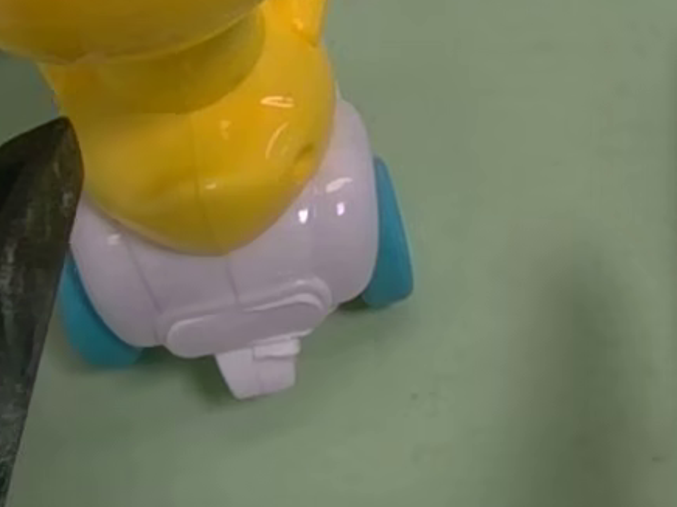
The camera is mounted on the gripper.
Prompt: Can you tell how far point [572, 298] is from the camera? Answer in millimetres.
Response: 177 millimetres

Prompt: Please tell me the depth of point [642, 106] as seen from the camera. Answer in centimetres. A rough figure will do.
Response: 19 centimetres

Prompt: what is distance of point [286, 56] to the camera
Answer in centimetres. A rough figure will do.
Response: 14 centimetres

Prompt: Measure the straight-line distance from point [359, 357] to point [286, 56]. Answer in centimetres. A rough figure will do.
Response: 6 centimetres

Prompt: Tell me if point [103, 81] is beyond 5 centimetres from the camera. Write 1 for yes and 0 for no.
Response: 1

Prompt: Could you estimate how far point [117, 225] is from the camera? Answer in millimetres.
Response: 148 millimetres

